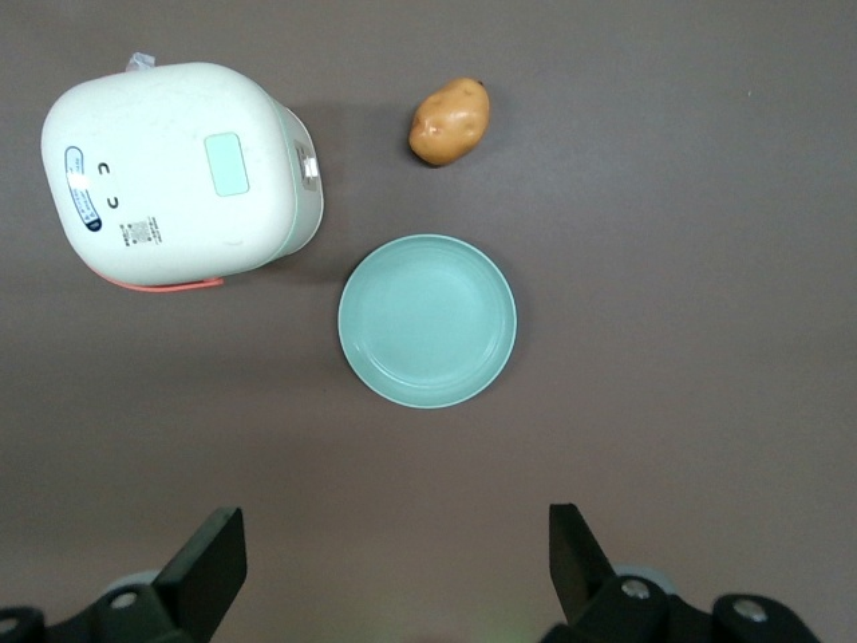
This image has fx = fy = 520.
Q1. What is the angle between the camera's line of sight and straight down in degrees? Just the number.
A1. 12

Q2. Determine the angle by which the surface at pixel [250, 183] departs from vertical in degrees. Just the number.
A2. 72

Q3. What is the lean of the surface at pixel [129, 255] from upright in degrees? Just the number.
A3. 71

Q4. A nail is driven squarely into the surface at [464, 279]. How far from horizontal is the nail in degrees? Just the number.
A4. 81

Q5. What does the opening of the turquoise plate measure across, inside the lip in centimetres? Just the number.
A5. 18

